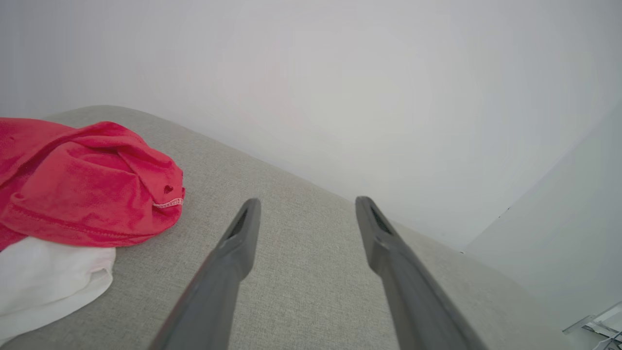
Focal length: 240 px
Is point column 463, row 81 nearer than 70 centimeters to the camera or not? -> yep
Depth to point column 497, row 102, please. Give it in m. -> Close to 0.564 meters.
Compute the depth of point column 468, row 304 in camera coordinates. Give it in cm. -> Its depth is about 35.2 centimeters.
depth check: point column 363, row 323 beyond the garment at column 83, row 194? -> yep
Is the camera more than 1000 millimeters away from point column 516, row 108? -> nope
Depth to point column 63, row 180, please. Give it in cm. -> Maybe 17.2 centimeters.
